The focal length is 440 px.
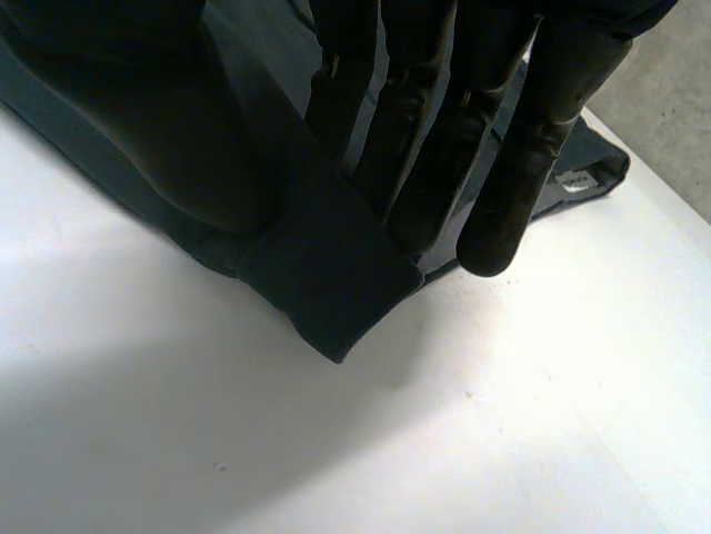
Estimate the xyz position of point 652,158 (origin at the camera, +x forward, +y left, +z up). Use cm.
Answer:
(60.1, -41.8, 14.5)

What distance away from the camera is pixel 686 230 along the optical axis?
51.9 cm

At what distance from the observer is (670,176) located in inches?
23.20

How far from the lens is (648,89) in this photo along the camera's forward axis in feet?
1.95

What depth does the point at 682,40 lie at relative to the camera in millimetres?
563

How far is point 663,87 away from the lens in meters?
0.58

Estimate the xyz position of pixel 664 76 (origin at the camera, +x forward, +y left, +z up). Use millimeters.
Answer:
(580, -419, 250)

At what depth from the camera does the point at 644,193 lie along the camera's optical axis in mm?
535

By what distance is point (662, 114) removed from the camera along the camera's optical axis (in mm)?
587

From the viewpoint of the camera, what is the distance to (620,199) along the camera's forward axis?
48.3 centimetres

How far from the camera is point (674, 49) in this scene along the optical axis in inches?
22.43
